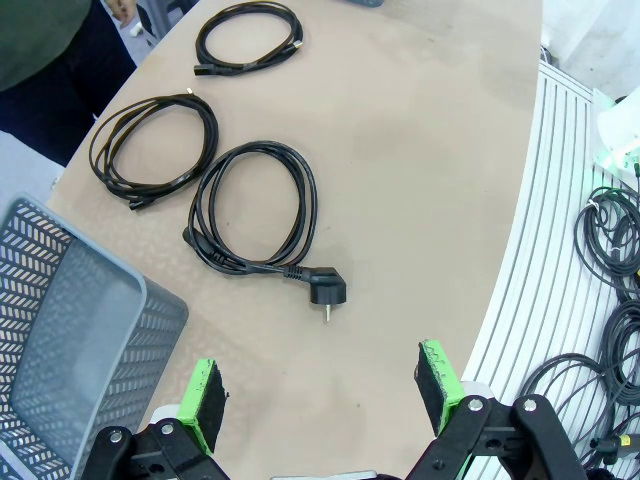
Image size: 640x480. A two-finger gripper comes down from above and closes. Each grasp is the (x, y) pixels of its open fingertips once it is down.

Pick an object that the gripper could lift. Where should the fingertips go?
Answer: [[254, 287], [273, 235]]

